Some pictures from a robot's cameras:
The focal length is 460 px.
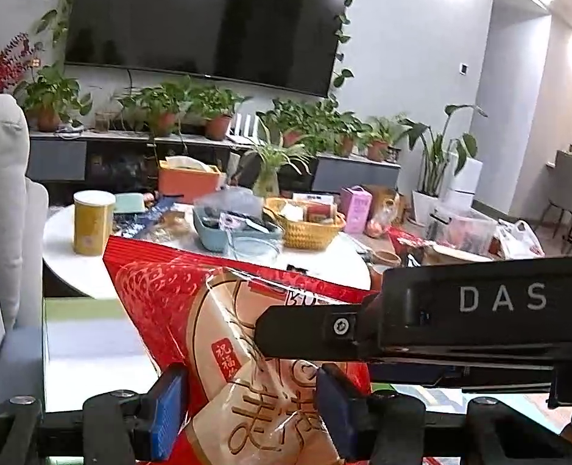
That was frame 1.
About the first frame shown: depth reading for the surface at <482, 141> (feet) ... 12.8
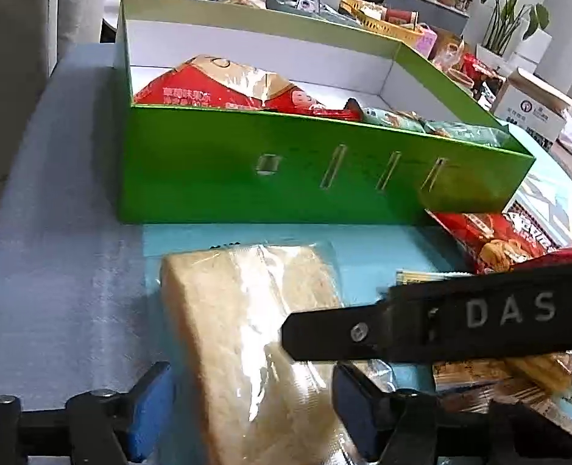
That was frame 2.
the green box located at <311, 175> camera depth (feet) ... 0.8
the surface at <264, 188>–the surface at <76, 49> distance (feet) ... 0.9
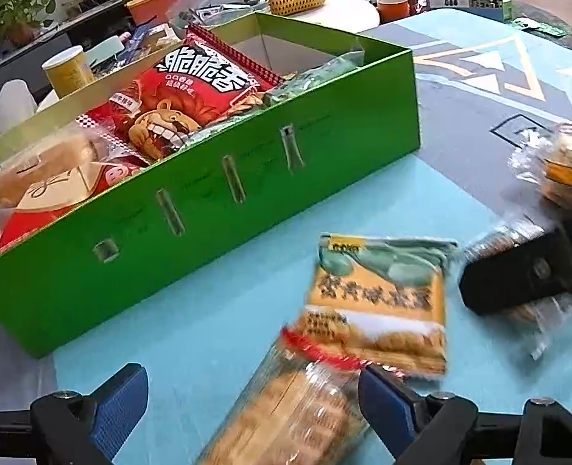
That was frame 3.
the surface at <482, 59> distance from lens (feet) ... 1.3
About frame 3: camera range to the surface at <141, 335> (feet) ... 0.7
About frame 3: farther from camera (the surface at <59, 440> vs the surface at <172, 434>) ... surface at <172, 434>
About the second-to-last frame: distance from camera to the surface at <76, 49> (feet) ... 1.2
